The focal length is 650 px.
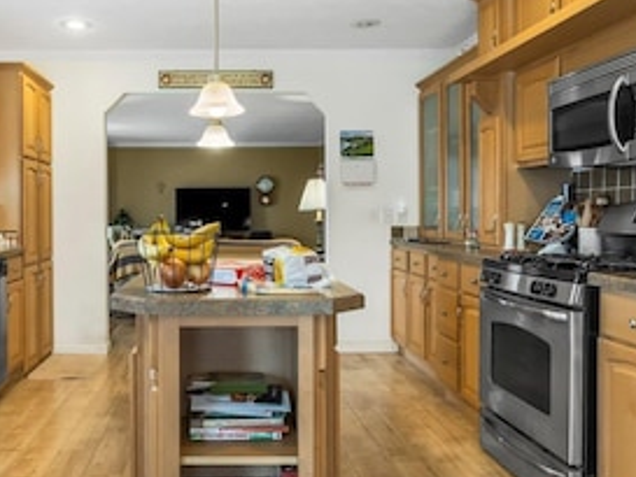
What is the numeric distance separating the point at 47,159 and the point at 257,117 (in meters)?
4.32

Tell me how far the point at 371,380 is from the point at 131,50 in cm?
306

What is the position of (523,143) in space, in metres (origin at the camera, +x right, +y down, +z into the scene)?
(1.08, -0.53, 3.77)

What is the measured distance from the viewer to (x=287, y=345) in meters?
2.03

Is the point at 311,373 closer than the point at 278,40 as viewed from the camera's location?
Yes

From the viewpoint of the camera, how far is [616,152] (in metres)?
2.89

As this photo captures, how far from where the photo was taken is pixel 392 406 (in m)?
3.95

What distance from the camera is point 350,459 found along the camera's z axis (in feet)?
10.1

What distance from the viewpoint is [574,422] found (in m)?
2.53

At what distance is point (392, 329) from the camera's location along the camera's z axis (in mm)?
5364

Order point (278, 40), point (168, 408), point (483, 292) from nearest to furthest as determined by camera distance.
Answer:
point (168, 408) < point (483, 292) < point (278, 40)

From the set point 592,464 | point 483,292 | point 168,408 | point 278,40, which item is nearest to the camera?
point 168,408

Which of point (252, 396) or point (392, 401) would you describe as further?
point (392, 401)

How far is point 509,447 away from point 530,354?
1.50 ft

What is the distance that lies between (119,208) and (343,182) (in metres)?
7.18

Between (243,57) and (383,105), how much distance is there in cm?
118

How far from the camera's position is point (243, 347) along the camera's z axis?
6.64 feet

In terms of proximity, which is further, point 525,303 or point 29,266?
point 29,266

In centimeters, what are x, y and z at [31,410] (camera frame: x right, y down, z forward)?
(-165, 99, 357)

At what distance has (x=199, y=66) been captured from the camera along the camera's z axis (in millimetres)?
5047

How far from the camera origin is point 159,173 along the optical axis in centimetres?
1156

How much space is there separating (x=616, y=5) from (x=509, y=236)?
1.44 metres

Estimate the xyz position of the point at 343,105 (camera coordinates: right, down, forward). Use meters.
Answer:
(0.17, -1.07, 5.29)
